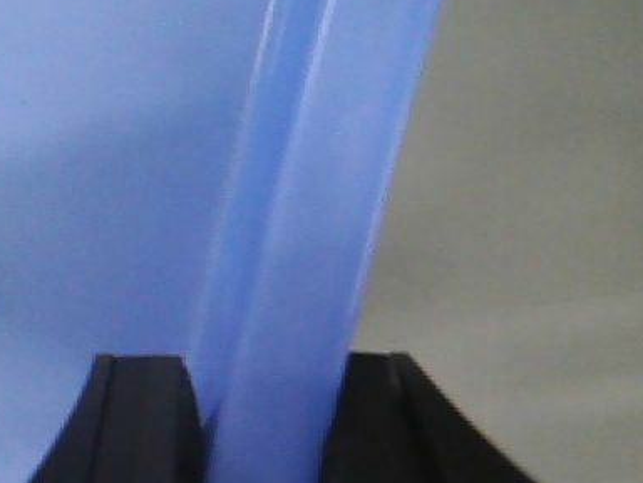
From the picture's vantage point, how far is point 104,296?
17.2 cm

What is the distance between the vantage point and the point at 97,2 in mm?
166

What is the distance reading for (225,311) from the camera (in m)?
0.157

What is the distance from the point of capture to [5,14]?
0.165 m

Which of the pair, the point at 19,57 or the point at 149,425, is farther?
the point at 19,57

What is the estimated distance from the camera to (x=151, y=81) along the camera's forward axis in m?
0.168

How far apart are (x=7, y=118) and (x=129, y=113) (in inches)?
0.99

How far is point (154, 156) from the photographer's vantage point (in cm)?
17.0

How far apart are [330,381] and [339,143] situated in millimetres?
30

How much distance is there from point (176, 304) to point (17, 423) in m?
0.041

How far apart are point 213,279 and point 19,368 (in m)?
0.045

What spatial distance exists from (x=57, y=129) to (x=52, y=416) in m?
0.060

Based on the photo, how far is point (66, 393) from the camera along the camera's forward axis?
172 millimetres

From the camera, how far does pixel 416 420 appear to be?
94 millimetres

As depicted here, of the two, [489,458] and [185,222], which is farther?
[185,222]

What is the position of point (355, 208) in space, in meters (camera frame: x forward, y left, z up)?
(0.108, -0.004, 0.004)

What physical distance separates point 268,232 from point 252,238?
0.107 feet

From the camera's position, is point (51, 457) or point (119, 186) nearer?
point (51, 457)

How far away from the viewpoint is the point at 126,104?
0.552ft

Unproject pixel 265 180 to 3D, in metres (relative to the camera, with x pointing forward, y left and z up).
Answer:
(0.153, 0.010, 0.011)

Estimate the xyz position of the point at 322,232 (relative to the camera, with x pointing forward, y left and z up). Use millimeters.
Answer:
(108, 0, 1)
